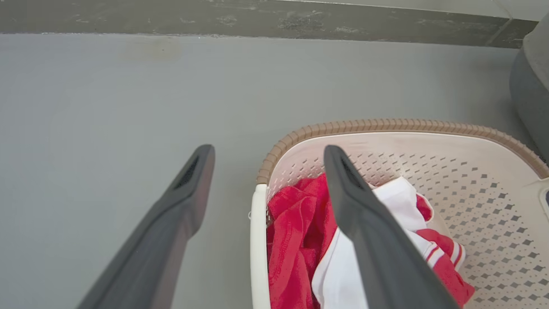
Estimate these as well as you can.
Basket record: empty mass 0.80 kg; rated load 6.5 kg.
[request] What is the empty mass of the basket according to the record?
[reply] The empty mass of the basket is 0.80 kg.
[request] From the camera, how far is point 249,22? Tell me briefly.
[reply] 459 millimetres or so.
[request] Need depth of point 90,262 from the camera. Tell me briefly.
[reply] 287 millimetres from the camera.
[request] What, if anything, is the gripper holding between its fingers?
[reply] The gripper does not appear to be holding anything between its open fingers.
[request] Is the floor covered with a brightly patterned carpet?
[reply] No, it is plain grey.
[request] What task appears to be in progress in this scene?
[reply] The gripper appears to be handling red and white fabric items in a basket, possibly laundry.
